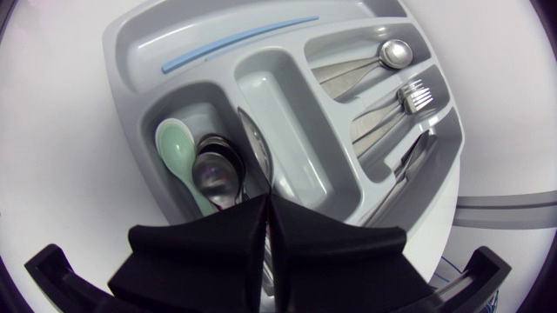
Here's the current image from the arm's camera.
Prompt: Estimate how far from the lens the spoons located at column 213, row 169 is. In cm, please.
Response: 12.0 cm.

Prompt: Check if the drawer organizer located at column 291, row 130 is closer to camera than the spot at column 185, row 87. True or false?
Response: False.

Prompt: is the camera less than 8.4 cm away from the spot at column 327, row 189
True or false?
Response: False.

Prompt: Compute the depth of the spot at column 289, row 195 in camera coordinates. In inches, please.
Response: 4.5 in.

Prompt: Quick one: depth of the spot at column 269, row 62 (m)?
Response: 0.131 m.

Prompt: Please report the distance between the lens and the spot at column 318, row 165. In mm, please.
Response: 150 mm.

